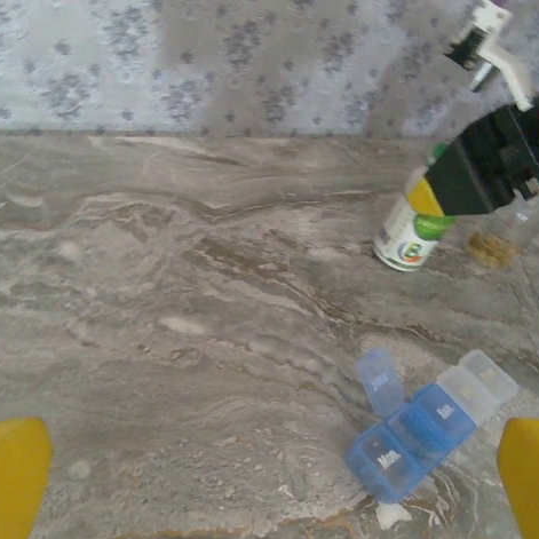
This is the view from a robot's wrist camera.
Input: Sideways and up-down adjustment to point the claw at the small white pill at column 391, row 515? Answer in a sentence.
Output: The planar move that aligns the end effector with the small white pill at column 391, row 515 is 0.071 m right and 0.169 m down.
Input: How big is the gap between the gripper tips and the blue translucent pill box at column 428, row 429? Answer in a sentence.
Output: From the end effector fingertips to the blue translucent pill box at column 428, row 429 it is 0.227 m.
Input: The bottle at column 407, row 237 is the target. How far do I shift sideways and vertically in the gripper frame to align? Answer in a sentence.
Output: The sideways and vertical offset from the gripper's axis to the bottle at column 407, row 237 is 0.119 m right and 0.069 m down.
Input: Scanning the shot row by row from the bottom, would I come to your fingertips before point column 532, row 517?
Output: No.
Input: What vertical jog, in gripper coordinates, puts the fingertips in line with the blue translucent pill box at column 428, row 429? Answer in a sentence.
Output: For the arm to point straight at the blue translucent pill box at column 428, row 429, its up/down shift in the gripper's own frame is 0.141 m down.
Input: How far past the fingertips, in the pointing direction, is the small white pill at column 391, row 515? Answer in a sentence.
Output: The gripper's remaining advance to be level with the small white pill at column 391, row 515 is 0.108 m.
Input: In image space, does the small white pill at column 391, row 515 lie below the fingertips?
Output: Yes.
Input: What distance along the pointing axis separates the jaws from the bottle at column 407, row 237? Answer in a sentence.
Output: The remaining forward travel before the fingers are even with the bottle at column 407, row 237 is 0.306 m.
